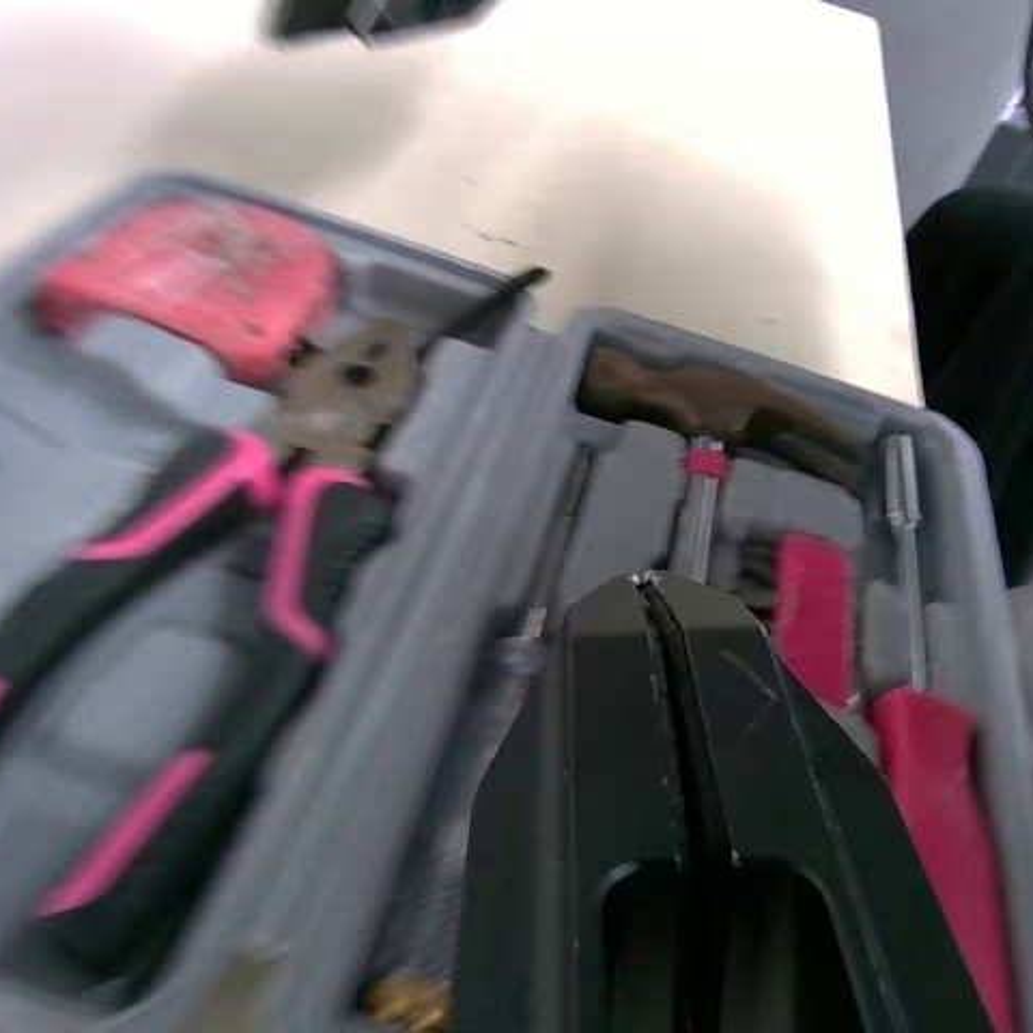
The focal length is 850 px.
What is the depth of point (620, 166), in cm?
33.9
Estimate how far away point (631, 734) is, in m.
0.065
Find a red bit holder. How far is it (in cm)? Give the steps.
Pixel: (231, 278)
Edge pixels: (82, 249), (325, 314)
Apparent size = √((325 − 82)² + (314 − 249)²) = 252 px
True size ≈ 5.6 cm
Depth = focal length × true size ÷ apparent size = 850 × 5.6 ÷ 252 = 18.9 cm
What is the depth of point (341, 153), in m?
0.289
